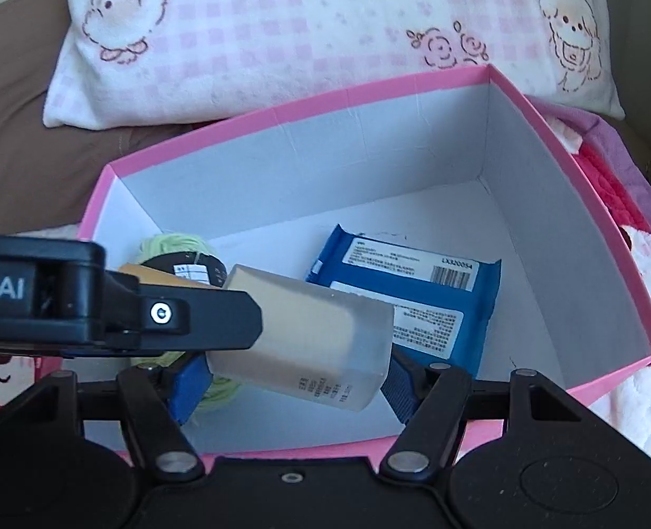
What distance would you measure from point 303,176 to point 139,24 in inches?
8.38

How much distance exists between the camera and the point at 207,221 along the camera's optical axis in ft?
1.016

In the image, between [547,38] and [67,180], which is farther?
[67,180]

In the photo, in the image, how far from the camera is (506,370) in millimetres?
221

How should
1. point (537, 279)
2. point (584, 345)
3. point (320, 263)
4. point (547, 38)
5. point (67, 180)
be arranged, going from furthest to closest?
1. point (67, 180)
2. point (547, 38)
3. point (320, 263)
4. point (537, 279)
5. point (584, 345)

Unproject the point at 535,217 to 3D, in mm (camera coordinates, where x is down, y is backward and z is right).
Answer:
(-28, -218, 131)

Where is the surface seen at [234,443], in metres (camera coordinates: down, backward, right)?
(0.114, -0.227, -0.056)

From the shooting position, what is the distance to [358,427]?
219mm

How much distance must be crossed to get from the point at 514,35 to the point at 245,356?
1.257 ft

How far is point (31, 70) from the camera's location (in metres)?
0.324

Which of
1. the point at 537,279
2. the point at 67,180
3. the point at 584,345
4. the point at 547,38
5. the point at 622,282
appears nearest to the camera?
the point at 622,282

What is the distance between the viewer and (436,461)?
57 mm

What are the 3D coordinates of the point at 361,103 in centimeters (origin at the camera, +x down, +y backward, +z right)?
(-10.2, -23.5, 2.4)

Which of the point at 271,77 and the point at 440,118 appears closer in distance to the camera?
the point at 440,118

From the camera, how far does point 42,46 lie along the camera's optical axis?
31.9cm

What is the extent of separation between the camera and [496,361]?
0.225 metres

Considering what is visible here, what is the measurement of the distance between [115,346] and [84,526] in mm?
42

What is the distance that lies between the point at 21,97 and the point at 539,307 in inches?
21.96

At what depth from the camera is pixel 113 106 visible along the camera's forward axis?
0.314 metres

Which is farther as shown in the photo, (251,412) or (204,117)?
(204,117)

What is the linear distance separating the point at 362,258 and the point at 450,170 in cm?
10.6

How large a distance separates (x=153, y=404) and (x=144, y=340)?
1.7 cm

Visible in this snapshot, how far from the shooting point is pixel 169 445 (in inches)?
2.32
